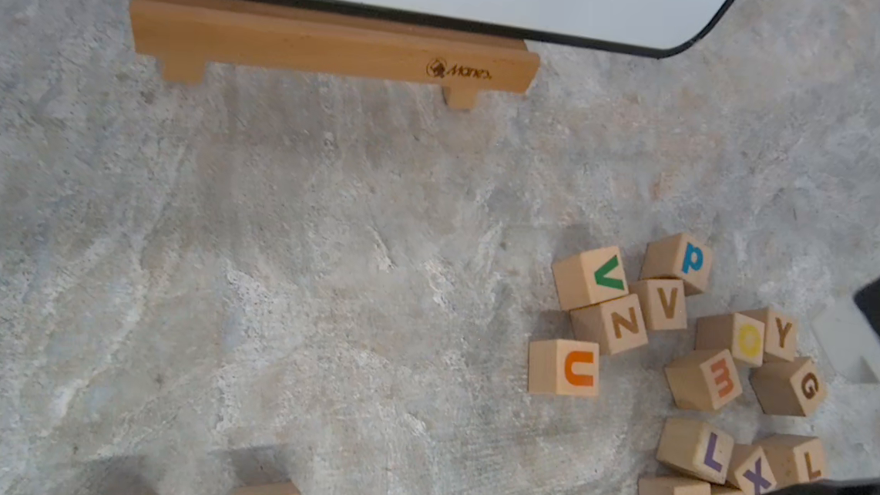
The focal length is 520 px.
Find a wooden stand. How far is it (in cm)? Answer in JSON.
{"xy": [193, 31], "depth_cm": 21.5}
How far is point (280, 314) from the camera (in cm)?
27.0
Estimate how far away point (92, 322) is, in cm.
24.0
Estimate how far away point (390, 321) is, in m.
0.291
